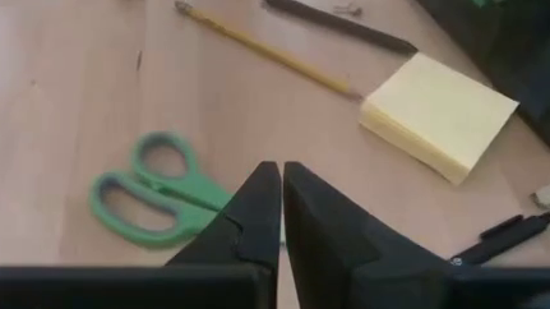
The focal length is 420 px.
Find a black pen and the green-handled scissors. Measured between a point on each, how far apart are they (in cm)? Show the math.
Black pen: at (387, 41), depth ≈ 33.1 cm
Green-handled scissors: at (188, 195), depth ≈ 25.9 cm
Gap across the image ≈ 18.5 cm
Depth gap = 33.1 − 25.9 = 7.2 cm
Distance = √(gap across the image² + depth gap²) = √(18.5² + 7.2²) = 19.9 cm
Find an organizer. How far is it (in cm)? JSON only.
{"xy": [548, 17], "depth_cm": 32.2}
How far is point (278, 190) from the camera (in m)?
0.083
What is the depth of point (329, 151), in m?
0.281
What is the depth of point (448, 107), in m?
0.278
